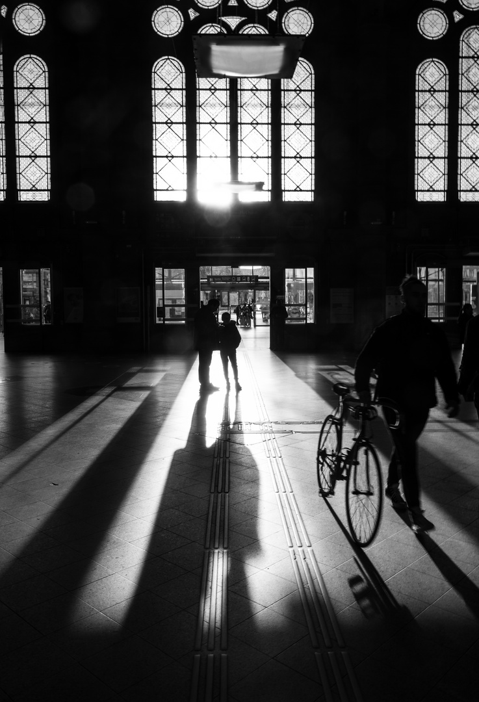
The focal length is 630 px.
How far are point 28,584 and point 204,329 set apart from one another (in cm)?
859

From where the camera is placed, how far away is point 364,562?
425 cm

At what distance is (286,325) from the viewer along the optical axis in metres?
21.8

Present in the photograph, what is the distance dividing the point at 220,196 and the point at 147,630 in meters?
18.7

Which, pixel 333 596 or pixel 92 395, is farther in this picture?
pixel 92 395

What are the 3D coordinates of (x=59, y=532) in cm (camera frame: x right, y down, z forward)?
(-138, 140, 487)

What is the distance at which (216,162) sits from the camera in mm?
21719

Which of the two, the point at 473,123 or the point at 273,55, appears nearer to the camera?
the point at 273,55

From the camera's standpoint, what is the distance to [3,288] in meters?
21.3

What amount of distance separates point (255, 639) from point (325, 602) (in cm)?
58

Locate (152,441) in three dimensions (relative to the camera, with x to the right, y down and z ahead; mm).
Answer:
(-1095, 1139, 7953)

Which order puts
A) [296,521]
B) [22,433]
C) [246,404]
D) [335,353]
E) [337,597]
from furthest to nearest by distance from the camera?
[335,353], [246,404], [22,433], [296,521], [337,597]

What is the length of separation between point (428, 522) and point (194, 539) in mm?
1764

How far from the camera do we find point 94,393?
12.1 m

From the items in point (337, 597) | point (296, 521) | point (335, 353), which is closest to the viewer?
point (337, 597)

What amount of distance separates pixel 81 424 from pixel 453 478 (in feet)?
17.1

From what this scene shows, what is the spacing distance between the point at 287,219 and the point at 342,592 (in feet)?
61.6

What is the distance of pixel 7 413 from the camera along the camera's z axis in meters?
9.96

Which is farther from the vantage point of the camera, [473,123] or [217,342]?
[473,123]

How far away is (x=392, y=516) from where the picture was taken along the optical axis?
16.8ft

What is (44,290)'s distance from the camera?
21.6 metres

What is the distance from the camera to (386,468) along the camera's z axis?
6.59 m

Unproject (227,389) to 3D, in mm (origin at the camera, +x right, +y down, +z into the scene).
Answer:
(-244, 751, 12508)
